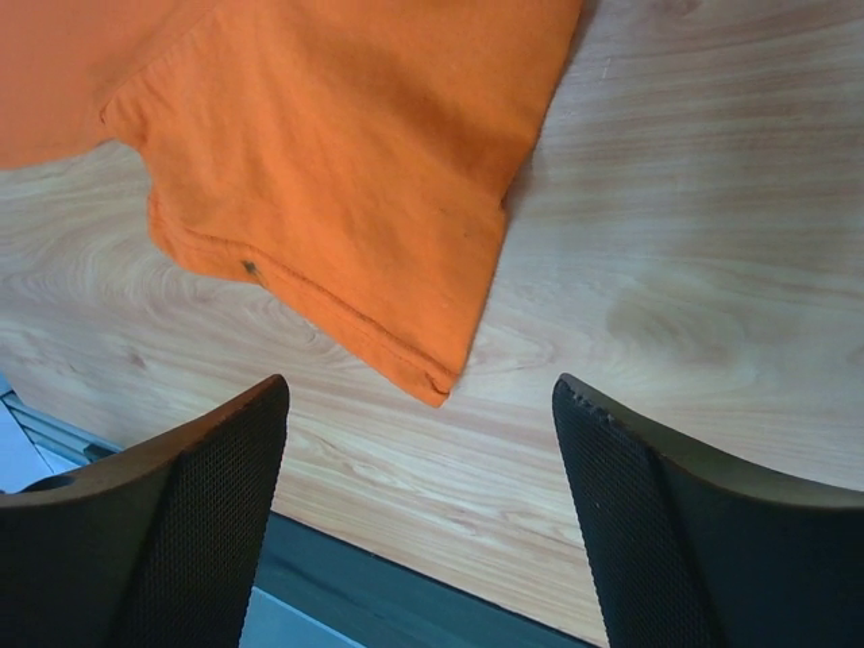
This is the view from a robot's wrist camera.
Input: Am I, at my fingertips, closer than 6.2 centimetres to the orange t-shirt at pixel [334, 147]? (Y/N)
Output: N
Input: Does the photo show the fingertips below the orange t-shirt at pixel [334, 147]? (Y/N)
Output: Y
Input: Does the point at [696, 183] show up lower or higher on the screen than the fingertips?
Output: higher
